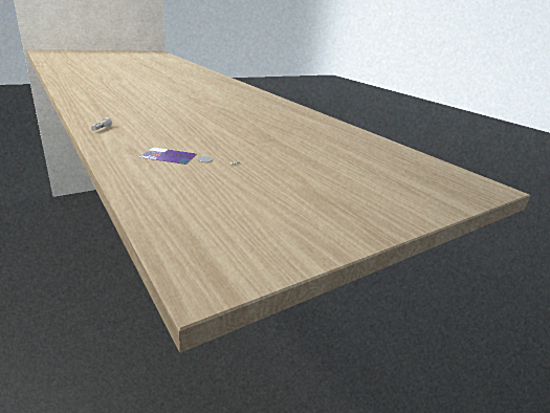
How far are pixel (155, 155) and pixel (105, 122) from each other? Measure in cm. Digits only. 19.1
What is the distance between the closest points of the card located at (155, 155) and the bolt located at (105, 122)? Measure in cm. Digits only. 14.1
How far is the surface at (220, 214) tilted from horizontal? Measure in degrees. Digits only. 0
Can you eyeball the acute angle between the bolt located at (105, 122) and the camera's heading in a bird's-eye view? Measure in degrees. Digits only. 9
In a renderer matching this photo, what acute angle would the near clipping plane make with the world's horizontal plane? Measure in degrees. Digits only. 62
